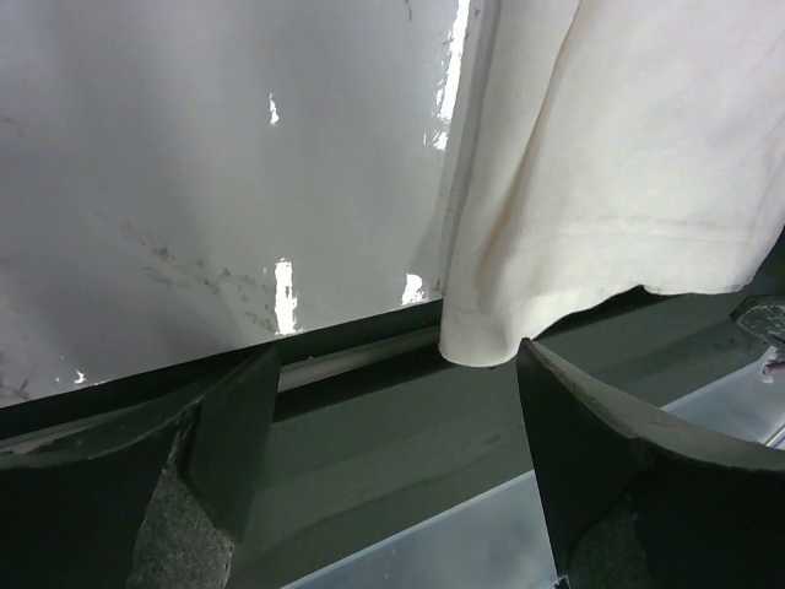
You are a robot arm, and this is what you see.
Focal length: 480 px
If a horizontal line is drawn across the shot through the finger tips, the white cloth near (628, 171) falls above it.
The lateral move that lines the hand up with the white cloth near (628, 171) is 7 cm to the right.
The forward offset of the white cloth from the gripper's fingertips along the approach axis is 4 cm.
